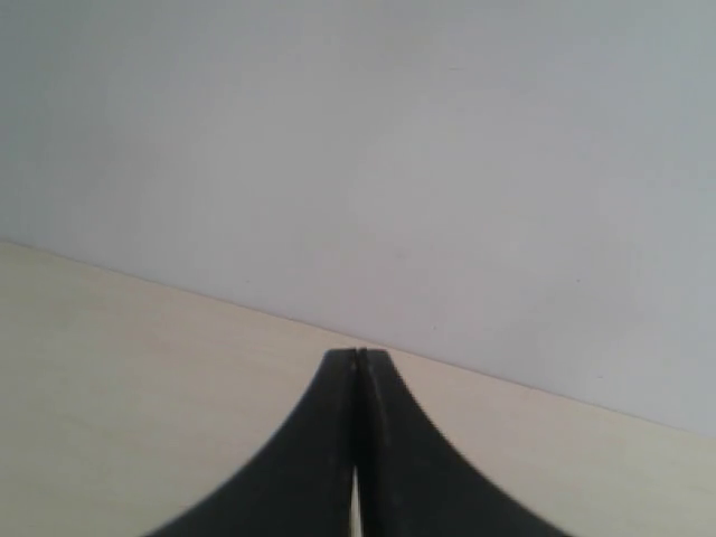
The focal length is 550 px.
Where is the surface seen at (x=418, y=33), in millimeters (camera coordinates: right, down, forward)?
(68, -227, 596)

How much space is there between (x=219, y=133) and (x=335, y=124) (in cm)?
13.3

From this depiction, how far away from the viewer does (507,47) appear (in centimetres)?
60.3

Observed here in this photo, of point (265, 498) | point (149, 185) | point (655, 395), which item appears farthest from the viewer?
point (655, 395)

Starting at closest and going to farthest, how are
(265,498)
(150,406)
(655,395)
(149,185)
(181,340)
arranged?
1. (265,498)
2. (150,406)
3. (181,340)
4. (149,185)
5. (655,395)

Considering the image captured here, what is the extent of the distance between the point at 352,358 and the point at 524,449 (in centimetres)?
55.8

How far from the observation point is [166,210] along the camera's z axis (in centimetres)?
66.6

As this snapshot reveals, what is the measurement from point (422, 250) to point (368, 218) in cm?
8.0

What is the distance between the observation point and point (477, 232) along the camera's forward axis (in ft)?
2.24

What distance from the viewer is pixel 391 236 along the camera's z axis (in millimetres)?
683

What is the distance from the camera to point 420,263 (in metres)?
0.70

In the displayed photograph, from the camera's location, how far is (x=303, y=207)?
0.67 metres

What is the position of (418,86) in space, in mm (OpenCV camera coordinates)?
(71, -176, 617)

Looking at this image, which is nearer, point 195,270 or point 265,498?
point 265,498

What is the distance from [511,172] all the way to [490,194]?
3.5cm

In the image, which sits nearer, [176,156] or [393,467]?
[393,467]

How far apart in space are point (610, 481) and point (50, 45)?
2.484 feet

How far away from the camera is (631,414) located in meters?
0.78

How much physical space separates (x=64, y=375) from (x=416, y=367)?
0.40 meters

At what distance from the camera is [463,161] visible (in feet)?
2.13

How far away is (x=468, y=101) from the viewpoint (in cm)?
62.4

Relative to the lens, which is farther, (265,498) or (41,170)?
(41,170)

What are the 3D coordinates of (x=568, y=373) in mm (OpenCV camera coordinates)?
(292, 177, 759)
